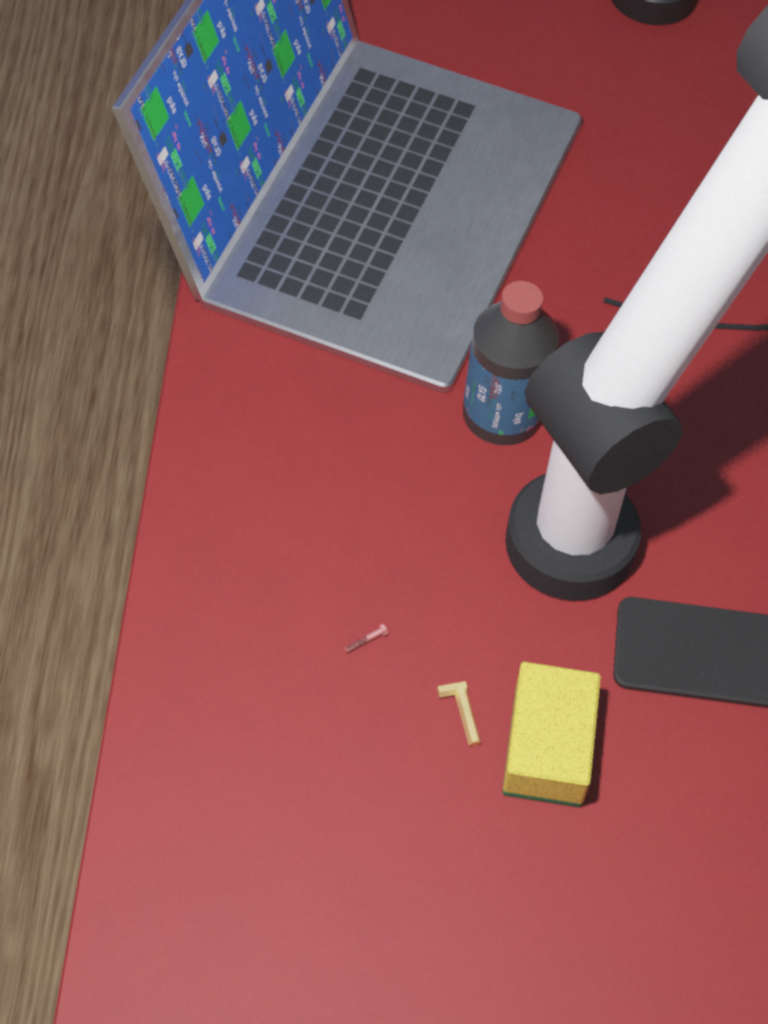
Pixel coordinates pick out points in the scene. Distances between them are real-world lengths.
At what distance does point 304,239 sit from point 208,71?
0.167 meters

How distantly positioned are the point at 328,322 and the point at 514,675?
34.3 cm

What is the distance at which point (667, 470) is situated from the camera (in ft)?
4.903

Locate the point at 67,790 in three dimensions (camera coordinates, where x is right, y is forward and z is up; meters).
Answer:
(-0.356, 2.137, -0.314)

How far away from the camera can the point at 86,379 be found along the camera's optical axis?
2443 mm

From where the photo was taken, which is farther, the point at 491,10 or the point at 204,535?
the point at 491,10

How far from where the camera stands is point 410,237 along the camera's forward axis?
1595 millimetres

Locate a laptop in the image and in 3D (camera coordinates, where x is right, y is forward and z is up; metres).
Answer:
(337, 180), at (-0.040, 1.625, 0.284)

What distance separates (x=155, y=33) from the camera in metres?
2.783

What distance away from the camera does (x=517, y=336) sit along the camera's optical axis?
1404 millimetres

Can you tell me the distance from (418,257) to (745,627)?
420 millimetres

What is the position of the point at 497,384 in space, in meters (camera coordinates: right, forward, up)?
(0.086, 1.435, 0.096)

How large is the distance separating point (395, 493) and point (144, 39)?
1.513m

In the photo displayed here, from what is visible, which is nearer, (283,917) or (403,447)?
(283,917)

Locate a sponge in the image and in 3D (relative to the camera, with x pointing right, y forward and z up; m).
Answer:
(551, 735), at (0.117, 1.320, -0.156)

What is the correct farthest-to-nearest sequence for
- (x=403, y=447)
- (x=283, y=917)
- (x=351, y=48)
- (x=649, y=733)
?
(x=351, y=48) → (x=403, y=447) → (x=649, y=733) → (x=283, y=917)

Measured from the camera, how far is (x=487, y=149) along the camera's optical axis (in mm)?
1652

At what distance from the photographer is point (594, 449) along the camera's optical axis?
126.3 cm

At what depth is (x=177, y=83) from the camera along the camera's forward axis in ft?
4.788
